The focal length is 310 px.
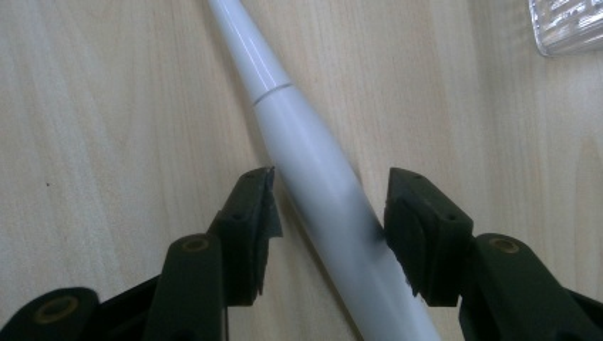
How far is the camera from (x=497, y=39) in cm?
13.2

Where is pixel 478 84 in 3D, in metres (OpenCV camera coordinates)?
(0.076, -0.037, 0.131)

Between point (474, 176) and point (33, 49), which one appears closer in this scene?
point (33, 49)

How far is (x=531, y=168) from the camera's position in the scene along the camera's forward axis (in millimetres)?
135

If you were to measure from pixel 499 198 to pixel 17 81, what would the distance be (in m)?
0.194

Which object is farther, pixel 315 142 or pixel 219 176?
pixel 219 176

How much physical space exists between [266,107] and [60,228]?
88 mm

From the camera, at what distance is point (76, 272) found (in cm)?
11.3

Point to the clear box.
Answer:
(569, 23)

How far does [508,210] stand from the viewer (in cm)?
13.5

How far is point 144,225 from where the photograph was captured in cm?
11.6

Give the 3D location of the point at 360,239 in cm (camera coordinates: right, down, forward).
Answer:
(1.7, 2.0, 8.8)

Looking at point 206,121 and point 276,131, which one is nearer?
point 276,131

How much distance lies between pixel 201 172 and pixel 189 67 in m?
0.040

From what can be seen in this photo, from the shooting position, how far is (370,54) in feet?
0.410

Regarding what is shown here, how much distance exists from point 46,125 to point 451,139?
157mm

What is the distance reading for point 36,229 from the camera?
4.37 inches

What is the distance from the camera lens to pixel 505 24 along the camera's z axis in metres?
0.132
